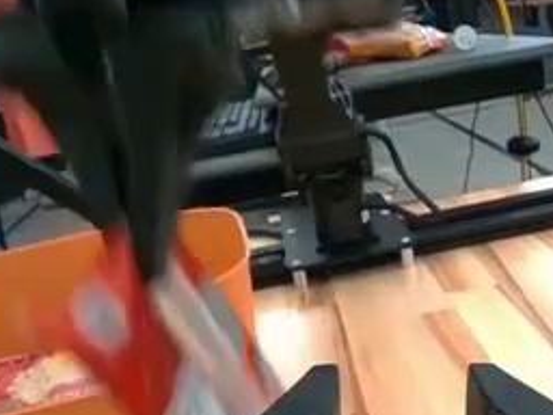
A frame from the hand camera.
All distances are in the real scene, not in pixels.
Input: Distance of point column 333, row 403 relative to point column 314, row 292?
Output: Roughly 0.559m.
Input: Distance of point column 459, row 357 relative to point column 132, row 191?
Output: Roughly 0.325m.
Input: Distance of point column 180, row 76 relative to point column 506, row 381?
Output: Roughly 0.154m.
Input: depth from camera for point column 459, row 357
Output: Roughly 0.477m.
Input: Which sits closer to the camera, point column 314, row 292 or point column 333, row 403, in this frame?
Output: Point column 333, row 403.
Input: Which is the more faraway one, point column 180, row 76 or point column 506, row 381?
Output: Point column 180, row 76.
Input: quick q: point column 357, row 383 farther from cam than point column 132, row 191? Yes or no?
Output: Yes.
